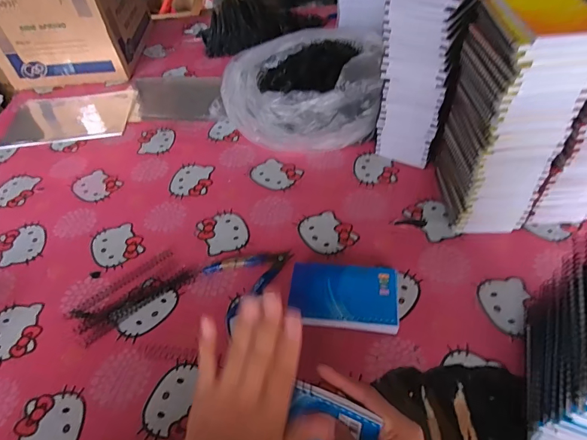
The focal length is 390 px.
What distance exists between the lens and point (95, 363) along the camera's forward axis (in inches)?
18.85

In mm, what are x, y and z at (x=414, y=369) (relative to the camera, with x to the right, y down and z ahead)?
(138, 170, 445)

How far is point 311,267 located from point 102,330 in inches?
11.06

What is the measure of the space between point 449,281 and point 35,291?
1.881 feet

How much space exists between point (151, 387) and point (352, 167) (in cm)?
45.4

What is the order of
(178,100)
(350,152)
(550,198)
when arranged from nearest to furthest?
1. (550,198)
2. (350,152)
3. (178,100)

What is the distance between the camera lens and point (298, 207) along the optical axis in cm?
62.9

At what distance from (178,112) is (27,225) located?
77.0cm

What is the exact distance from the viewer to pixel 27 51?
91.4cm

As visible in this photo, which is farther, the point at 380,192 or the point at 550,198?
the point at 380,192

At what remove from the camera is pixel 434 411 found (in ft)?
1.36

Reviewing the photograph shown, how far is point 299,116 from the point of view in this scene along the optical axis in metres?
0.69

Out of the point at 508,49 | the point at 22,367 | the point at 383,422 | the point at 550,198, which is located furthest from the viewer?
the point at 550,198

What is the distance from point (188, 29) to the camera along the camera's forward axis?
1.14 m

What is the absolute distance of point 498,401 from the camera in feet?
1.37

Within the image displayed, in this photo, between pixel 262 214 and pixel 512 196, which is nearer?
pixel 512 196

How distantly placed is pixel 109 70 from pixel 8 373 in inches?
28.54

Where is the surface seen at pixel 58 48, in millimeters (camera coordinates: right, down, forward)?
(-544, -397, 910)

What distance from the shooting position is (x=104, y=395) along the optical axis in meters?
0.45

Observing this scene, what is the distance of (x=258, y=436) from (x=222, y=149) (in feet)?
1.80

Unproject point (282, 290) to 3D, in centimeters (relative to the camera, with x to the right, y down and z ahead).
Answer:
(-1.3, 9.0, 49.9)

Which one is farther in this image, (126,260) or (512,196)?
(126,260)

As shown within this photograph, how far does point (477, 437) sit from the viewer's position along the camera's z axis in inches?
15.58
